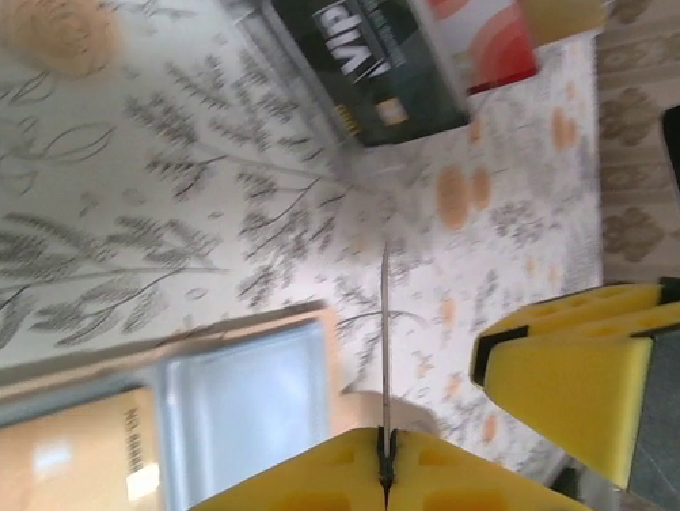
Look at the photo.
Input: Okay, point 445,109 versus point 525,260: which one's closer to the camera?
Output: point 445,109
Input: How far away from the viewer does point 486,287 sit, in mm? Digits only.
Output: 353
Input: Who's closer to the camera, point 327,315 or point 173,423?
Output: point 173,423
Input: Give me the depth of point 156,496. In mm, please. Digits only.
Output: 157
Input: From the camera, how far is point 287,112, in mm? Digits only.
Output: 210
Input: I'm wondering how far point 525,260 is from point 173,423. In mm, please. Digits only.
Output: 318
